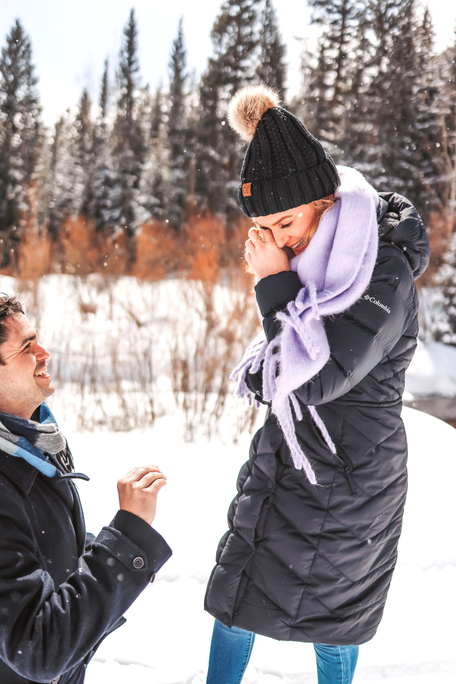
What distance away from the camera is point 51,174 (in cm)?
2273

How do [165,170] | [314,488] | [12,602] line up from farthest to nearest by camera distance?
[165,170] → [314,488] → [12,602]

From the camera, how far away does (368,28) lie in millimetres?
11367

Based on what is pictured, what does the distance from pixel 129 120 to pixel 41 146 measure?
5067mm

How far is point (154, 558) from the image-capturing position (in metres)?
0.80

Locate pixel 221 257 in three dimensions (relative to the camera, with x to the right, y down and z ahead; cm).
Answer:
(-17, -209, 1134)

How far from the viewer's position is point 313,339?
3.56 ft

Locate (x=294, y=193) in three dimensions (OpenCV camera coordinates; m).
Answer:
(0.18, -0.41, 1.24)

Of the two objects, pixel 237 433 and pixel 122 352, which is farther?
pixel 122 352

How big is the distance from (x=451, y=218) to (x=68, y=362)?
8778mm

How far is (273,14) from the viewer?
14156mm

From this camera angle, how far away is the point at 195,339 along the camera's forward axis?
184 inches

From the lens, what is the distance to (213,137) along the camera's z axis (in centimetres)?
1869

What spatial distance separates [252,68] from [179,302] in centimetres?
1314

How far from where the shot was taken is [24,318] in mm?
1071

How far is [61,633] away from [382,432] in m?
0.87

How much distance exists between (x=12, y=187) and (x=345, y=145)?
1071 cm

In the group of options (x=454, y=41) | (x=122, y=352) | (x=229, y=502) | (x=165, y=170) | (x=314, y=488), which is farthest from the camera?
(x=165, y=170)

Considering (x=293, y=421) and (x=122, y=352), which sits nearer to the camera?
(x=293, y=421)

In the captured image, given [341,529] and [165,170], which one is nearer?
[341,529]

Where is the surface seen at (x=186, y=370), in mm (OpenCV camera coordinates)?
(-405, 281, 4426)

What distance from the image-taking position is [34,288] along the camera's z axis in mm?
6203

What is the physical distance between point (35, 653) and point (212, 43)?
56.7 ft
